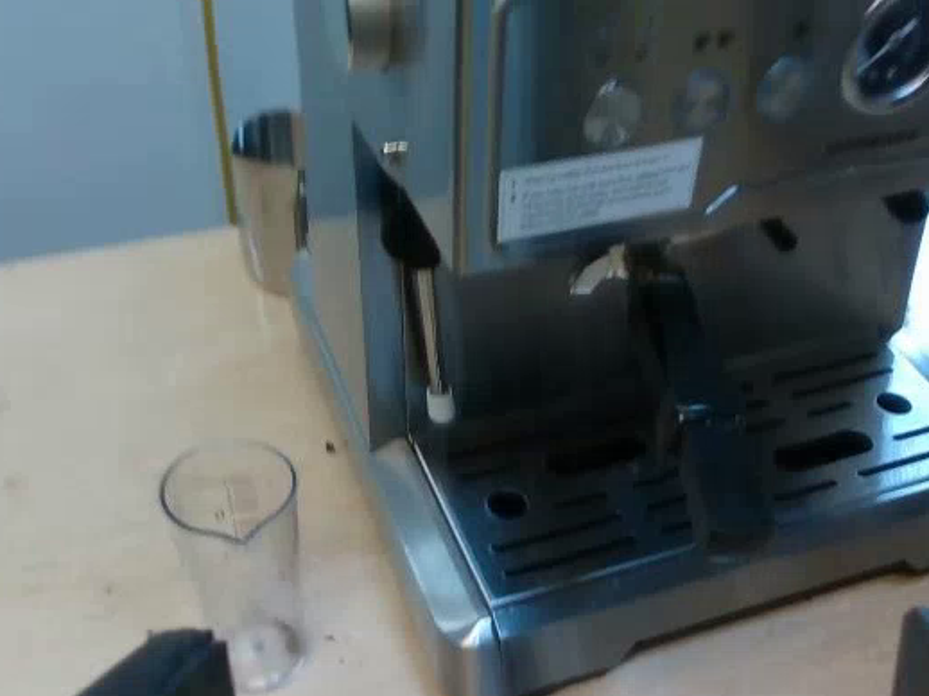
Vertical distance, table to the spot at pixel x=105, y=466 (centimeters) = 0.0
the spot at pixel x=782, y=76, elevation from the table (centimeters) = 28.0
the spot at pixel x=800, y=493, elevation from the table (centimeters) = 5.4
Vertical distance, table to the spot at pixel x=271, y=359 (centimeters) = 0.0
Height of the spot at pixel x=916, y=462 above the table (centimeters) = 5.5
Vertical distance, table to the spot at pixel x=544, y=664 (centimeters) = 3.0
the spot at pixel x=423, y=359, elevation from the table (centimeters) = 10.6
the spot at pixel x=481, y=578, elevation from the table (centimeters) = 5.4
